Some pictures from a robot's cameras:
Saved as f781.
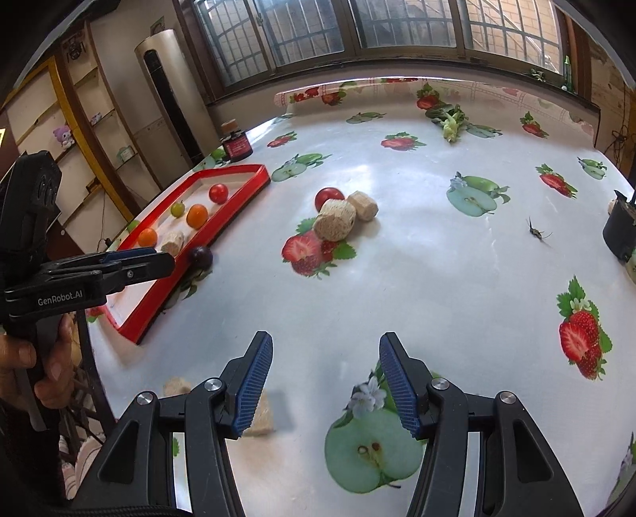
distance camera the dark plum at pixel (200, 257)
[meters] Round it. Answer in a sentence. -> It's roughly 0.24 metres from the lens.
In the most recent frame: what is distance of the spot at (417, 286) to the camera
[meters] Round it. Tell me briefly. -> Roughly 0.18 metres.
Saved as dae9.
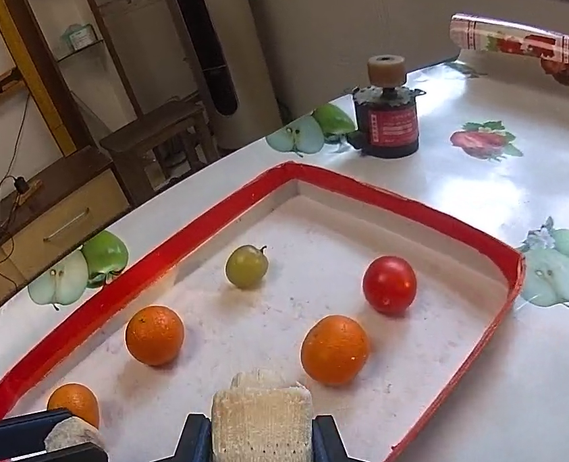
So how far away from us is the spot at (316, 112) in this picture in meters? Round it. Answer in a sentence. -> Its depth is about 0.42 metres.
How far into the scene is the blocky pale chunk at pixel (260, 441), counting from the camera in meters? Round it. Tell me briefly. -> Looks like 0.10 metres.
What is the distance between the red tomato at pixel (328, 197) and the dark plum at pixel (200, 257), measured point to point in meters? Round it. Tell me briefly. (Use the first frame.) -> Around 0.15 metres, point to point.
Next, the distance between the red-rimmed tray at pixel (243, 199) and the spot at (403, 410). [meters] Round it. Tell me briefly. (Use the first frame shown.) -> ~0.31 metres
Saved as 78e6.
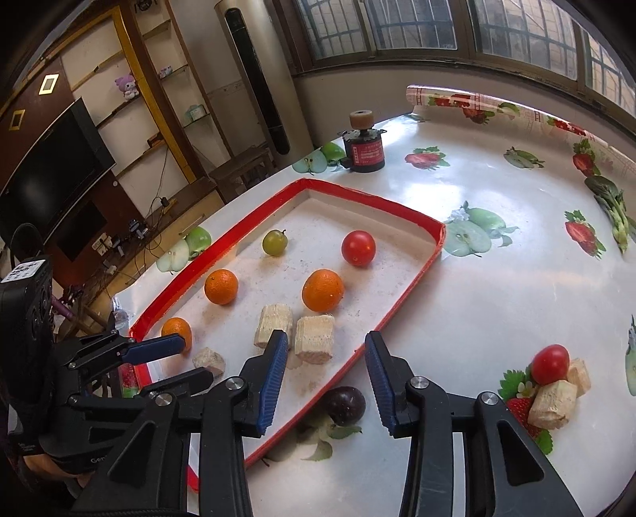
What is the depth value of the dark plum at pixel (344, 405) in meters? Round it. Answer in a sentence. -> The depth is 0.14 metres.
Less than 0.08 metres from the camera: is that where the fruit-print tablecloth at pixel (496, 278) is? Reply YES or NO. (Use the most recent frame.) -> NO
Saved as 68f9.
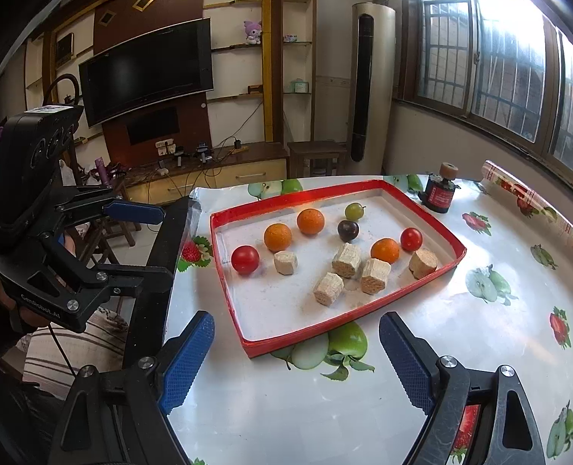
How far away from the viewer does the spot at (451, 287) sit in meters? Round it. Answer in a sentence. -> The depth is 0.23 metres.
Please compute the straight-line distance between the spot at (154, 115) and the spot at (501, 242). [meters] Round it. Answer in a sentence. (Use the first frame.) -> My estimate is 2.47 metres.
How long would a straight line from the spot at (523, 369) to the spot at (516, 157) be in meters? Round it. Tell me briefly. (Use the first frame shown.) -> Around 0.34 metres, point to point.
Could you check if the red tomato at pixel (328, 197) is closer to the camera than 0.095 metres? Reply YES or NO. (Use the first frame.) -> NO
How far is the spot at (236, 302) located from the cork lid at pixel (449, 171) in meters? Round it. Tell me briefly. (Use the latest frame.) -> Straight line: 0.39 metres.
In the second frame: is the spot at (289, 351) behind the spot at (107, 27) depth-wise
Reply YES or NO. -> NO
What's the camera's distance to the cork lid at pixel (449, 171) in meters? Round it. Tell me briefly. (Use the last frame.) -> About 0.33 metres.
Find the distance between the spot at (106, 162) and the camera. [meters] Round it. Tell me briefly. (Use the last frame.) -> About 1.76 metres from the camera.
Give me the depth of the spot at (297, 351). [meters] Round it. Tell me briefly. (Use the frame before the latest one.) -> About 0.16 metres from the camera.
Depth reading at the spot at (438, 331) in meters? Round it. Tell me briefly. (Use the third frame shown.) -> Roughly 0.17 metres.
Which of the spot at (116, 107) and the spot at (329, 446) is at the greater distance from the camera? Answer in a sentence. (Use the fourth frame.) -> It would be the spot at (116, 107).
